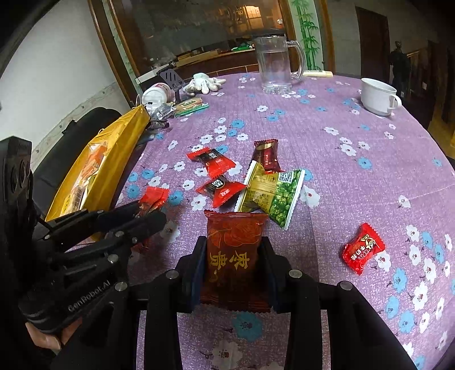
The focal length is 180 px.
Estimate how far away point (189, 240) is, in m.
0.162
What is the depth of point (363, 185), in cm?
15.3
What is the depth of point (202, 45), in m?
0.985
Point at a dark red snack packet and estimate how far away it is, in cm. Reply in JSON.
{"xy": [233, 250], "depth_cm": 10.1}
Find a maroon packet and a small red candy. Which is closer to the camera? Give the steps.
Maroon packet: at (266, 155), depth ~ 19.4 cm
Small red candy: at (363, 248), depth ~ 10.2 cm
Depths: 10.2 < 19.4
Closer to the camera: small red candy
